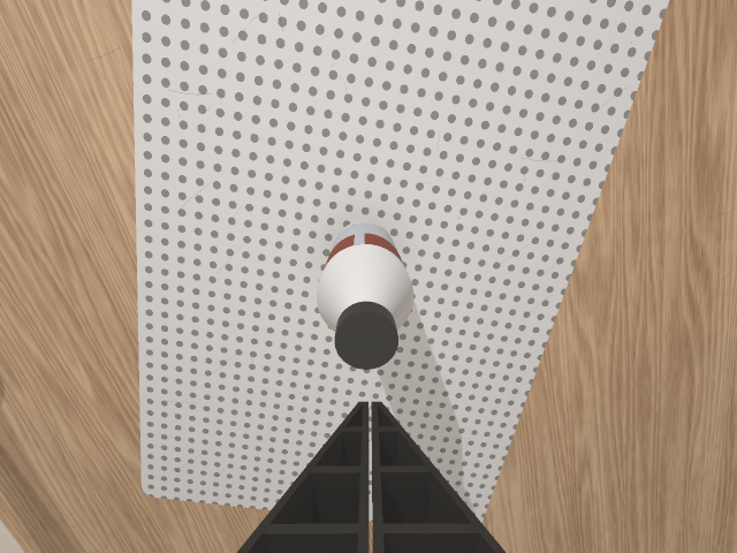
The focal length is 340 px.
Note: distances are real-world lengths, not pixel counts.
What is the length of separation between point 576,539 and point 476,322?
14.23 inches

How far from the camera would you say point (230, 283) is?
348 mm

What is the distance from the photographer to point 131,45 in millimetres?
287

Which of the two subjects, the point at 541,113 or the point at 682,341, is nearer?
the point at 541,113

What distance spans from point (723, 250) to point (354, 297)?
408mm

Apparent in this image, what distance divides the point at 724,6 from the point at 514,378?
0.379m

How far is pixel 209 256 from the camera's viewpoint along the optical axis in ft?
1.114

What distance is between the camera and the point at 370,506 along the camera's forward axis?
43.8 cm

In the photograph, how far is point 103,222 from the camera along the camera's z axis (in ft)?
1.078

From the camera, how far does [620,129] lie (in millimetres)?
313

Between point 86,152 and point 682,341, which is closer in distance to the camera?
point 86,152

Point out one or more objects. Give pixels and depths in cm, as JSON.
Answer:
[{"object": "bottle", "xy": [365, 282], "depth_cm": 18.5}]

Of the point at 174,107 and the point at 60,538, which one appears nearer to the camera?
the point at 174,107

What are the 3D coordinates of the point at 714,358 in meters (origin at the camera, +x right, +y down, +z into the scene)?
(0.389, 0.092, 0.386)

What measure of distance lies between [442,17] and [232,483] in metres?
0.540

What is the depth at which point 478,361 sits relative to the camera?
14.96 inches

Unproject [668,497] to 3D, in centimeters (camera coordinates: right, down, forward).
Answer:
(38.8, 28.5, 44.4)

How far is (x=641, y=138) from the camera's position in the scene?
12.45 inches
